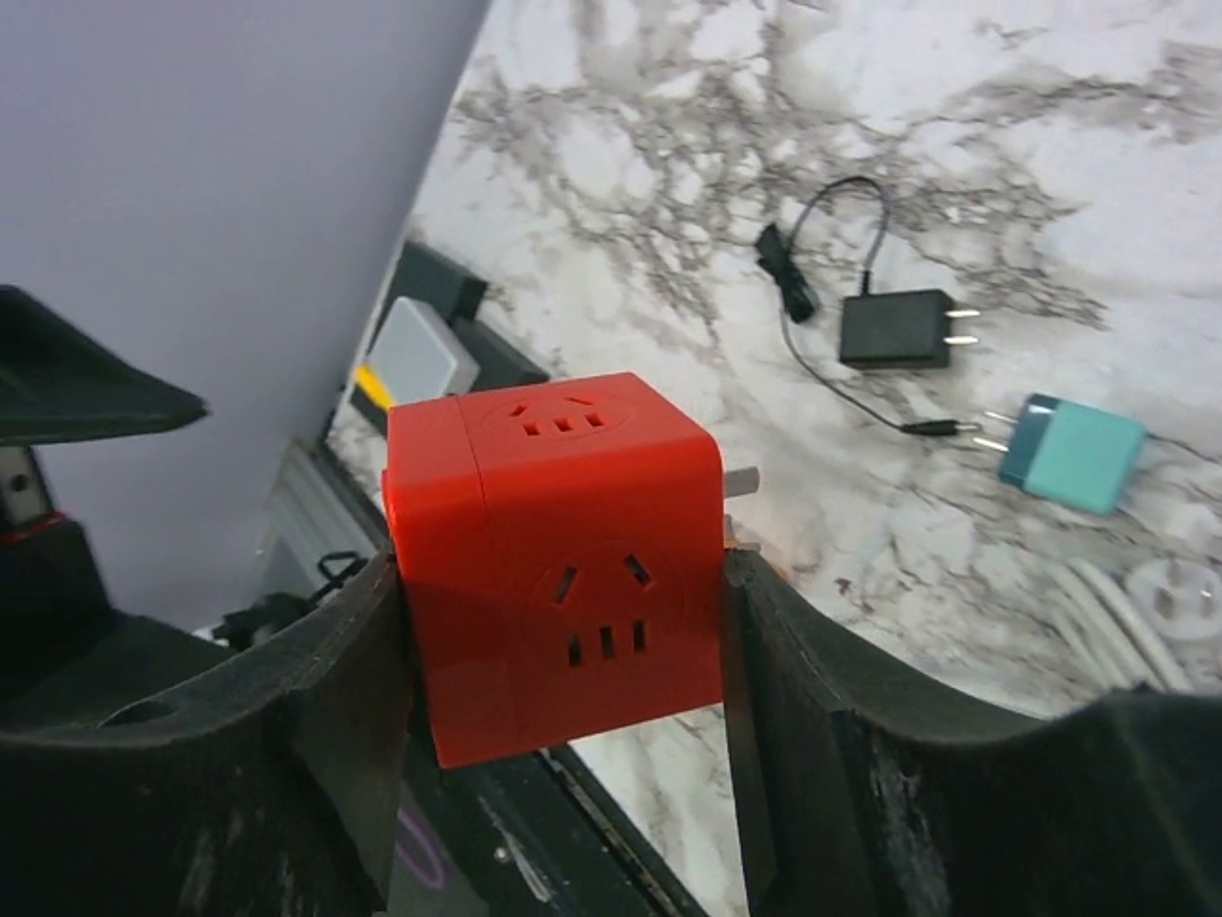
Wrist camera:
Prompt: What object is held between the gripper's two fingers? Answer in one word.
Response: Adapter

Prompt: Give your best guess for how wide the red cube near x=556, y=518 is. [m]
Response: 0.055 m

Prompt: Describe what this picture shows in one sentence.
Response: A dark two-fingered gripper holds a red cube-shaped plug adapter above a white and grey marble-patterned surface, where a black power adapter with a cord and a teal plug-in charger are lying.

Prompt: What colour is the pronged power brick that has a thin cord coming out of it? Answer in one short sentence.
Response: The power brick is black.

